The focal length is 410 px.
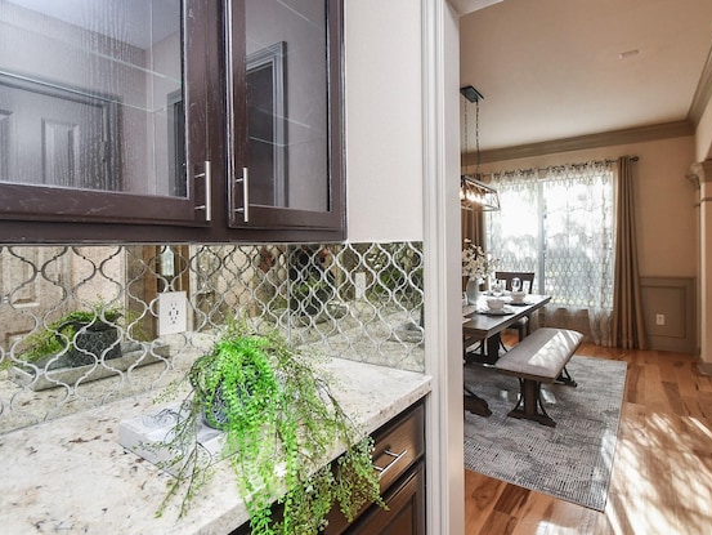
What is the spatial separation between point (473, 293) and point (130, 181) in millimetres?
3442

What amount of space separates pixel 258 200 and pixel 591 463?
2.51 m

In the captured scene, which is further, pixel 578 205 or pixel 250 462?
pixel 578 205

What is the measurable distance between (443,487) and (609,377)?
339 centimetres

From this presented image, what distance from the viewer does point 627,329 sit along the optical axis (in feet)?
16.2

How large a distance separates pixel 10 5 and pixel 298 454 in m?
0.94

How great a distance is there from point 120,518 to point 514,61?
3.59 metres

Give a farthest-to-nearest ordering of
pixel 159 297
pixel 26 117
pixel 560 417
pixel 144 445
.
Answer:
1. pixel 560 417
2. pixel 159 297
3. pixel 144 445
4. pixel 26 117

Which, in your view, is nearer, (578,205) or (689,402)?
(689,402)

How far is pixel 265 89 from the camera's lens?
1.11 m

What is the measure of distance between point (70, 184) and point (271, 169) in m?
0.48

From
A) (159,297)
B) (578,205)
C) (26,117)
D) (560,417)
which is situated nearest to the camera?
(26,117)

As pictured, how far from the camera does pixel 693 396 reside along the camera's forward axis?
334 centimetres

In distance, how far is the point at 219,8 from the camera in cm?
95

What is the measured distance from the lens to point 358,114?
1396 millimetres

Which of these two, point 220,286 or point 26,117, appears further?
point 220,286

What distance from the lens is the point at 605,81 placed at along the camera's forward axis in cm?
351

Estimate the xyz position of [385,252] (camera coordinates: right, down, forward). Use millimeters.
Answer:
(103, -53, 1389)

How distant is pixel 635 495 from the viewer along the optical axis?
6.84 feet

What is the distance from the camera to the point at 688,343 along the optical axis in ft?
15.4

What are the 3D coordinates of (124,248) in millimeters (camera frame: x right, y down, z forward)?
(-632, -53, 1135)

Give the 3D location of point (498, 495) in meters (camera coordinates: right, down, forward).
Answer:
(0.76, 1.21, 2.13)

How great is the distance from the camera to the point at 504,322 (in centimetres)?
311
